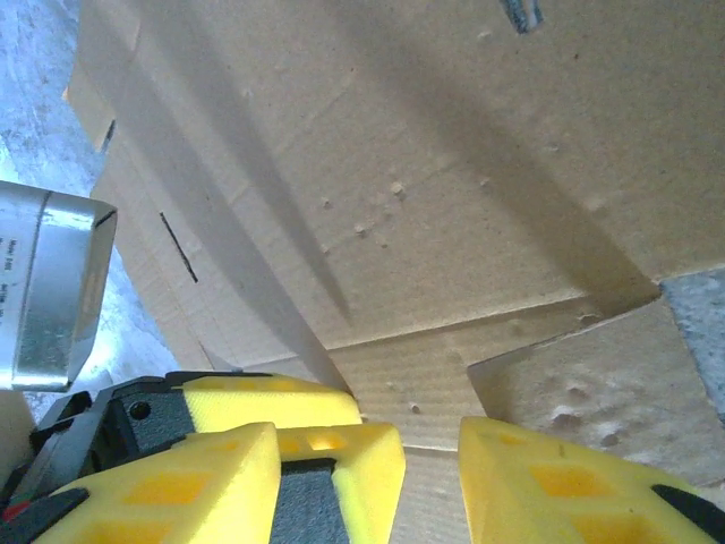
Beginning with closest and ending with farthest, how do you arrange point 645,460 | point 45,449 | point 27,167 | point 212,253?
point 645,460 < point 45,449 < point 212,253 < point 27,167

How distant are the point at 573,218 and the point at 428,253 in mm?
36

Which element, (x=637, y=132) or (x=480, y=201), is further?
(x=480, y=201)

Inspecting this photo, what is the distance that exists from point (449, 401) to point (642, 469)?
0.060 meters

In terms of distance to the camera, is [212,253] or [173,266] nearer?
[212,253]

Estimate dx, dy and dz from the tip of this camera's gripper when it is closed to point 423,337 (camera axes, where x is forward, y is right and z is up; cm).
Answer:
(2.8, 1.5, 1.8)

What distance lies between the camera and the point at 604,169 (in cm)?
7.4

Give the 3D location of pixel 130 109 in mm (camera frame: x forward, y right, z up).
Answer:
(196, -104, 73)

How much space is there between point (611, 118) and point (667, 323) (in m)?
0.037

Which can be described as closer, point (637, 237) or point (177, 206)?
point (637, 237)

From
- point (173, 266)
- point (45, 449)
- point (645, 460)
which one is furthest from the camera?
point (173, 266)

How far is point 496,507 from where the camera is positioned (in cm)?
7.1

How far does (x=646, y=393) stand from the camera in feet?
0.275

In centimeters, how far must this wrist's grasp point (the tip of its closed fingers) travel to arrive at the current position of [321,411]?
6.7

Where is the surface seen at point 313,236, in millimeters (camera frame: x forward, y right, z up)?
(138, -16, 11)

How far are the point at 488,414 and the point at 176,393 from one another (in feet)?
0.314

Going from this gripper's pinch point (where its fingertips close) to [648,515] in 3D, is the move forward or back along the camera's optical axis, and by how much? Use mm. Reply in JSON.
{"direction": "back", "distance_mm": 36}

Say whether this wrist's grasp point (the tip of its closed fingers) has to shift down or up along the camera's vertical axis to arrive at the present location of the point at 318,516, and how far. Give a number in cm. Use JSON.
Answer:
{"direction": "down", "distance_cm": 1.9}

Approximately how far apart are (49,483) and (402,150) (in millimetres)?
106

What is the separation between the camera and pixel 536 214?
0.280ft

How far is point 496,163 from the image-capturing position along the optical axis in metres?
0.087

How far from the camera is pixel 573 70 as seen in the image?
0.234 feet

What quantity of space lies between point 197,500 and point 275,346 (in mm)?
127

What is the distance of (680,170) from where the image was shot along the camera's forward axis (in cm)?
6.7

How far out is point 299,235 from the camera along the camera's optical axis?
0.469ft

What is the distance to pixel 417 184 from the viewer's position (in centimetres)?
10.2

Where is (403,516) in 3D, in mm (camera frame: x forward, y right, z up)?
(168, 15, -93)
